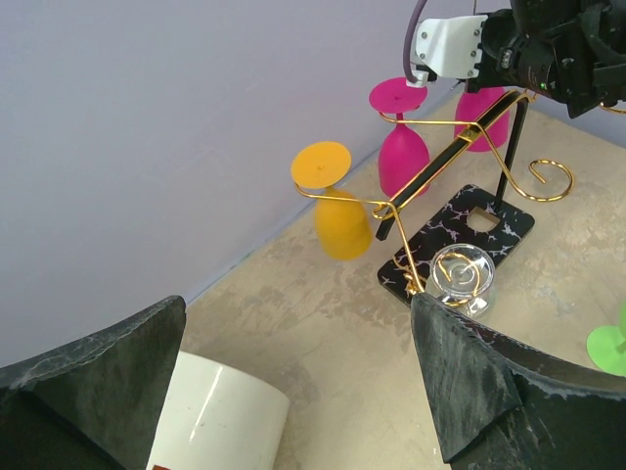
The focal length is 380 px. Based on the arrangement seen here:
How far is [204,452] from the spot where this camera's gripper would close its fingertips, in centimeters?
30.6

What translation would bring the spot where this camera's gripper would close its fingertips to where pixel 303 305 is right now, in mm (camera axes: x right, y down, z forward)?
(-17, 95, 530)

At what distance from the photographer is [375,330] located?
625mm

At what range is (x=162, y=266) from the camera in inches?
26.11

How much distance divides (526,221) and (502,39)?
0.37m

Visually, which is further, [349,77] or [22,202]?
[349,77]

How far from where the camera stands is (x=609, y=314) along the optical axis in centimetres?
55.9

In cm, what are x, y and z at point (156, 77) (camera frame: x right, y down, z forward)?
(-21.0, -20.9, 49.2)

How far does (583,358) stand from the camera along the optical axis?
0.54m

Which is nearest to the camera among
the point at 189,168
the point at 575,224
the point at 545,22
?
the point at 545,22

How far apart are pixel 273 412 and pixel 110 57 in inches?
18.30

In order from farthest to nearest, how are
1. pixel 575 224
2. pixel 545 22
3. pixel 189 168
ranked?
pixel 575 224 → pixel 189 168 → pixel 545 22

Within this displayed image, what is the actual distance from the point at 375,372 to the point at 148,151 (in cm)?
47.1

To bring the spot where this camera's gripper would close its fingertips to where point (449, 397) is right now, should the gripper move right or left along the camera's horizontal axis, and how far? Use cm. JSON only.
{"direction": "right", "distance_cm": 4.6}

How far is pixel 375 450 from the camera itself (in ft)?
1.74

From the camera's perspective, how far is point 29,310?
55.1 centimetres

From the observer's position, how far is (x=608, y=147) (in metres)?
0.72

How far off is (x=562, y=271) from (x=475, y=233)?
0.478 feet

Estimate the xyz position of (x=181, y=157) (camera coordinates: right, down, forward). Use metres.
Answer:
(-0.207, -0.123, 0.575)

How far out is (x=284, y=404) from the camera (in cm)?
48.1

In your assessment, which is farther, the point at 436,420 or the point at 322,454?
the point at 322,454

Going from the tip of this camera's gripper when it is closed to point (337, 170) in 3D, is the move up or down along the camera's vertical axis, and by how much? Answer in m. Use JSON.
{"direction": "up", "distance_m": 0.105}

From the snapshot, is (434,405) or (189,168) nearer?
(434,405)

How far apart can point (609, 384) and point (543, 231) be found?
0.69 m

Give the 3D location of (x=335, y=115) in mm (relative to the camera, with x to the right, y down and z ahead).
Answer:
(35, -236, 728)

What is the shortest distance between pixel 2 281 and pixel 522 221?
31.34 inches

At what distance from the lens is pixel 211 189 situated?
0.64 meters
